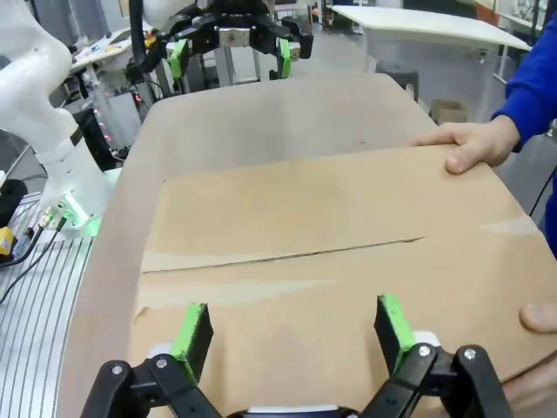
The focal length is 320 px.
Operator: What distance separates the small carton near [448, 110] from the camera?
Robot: 181.2 centimeters
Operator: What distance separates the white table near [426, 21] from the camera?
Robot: 126.3 centimeters
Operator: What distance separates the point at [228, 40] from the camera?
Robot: 28.6 centimeters
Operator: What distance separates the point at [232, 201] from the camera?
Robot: 27.5 centimeters
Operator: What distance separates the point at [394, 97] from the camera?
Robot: 61.4 centimeters
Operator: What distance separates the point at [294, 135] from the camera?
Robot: 53.0 centimeters
